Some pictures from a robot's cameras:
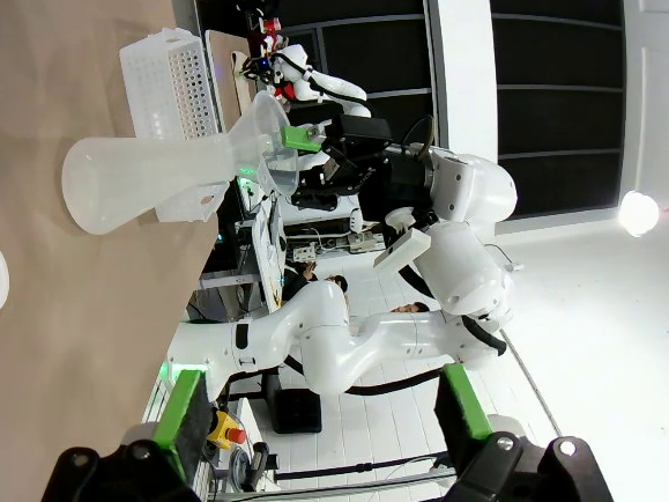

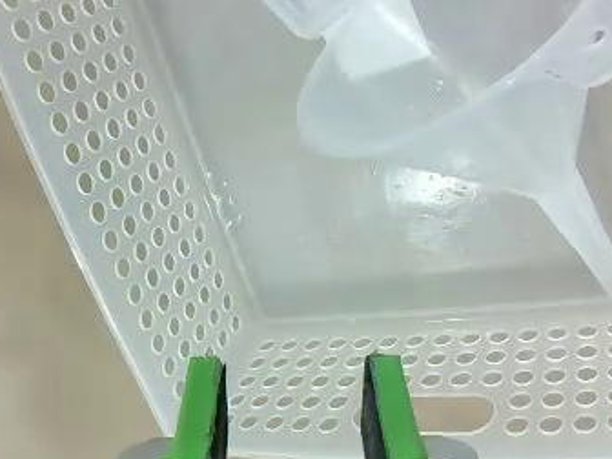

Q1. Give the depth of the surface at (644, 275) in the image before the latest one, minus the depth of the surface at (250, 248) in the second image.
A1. 146in

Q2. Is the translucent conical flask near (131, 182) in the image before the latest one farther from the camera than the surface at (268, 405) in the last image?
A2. Yes

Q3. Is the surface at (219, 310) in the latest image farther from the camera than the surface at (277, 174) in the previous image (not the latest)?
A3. No

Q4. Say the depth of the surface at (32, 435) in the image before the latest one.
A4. Roughly 10in

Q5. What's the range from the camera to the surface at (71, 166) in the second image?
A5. Roughly 9in

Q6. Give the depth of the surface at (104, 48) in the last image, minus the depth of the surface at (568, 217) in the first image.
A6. -195in

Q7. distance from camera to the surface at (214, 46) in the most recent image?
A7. Roughly 10in

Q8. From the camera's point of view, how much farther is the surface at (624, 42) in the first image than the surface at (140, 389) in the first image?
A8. Roughly 145in

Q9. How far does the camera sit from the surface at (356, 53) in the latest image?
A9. Roughly 9in

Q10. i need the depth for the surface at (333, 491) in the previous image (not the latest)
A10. Roughly 34in

